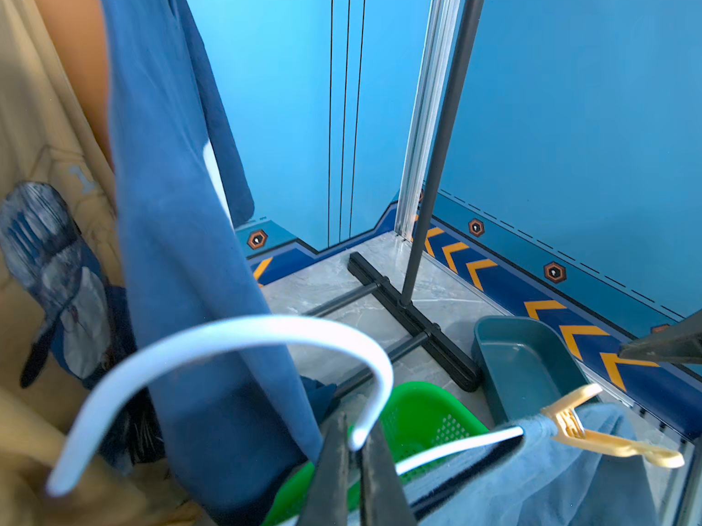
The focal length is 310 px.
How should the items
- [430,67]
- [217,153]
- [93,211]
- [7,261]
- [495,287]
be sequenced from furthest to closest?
[495,287] → [430,67] → [217,153] → [93,211] → [7,261]

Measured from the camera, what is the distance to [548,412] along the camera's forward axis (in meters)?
0.19

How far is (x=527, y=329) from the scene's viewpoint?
61.1 centimetres

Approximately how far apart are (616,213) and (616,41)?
256 mm

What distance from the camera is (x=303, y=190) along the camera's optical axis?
682 mm

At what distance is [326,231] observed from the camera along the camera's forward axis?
0.79m

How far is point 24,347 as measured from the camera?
0.20m

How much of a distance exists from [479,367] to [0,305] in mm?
582

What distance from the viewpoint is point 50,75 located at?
29.9cm

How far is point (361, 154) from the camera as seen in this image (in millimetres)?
735

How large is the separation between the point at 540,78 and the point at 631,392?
596mm

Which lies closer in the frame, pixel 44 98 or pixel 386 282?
pixel 44 98

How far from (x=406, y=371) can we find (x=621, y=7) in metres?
0.64

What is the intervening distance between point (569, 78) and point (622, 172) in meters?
0.18

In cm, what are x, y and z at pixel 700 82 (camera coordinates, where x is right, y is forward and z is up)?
(48.4, 41.0, 23.4)

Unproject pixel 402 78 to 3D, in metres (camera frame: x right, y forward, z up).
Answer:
(0.118, 0.697, 0.397)

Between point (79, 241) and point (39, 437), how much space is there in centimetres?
21.4

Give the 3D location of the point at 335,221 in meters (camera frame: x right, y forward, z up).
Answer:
(-0.039, 0.794, 0.100)

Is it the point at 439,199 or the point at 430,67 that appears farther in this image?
the point at 439,199

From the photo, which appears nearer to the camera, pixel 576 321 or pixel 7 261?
pixel 7 261

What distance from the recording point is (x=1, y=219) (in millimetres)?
205

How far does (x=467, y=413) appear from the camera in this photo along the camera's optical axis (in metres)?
0.42

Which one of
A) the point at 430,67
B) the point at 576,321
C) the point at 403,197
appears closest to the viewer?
the point at 576,321
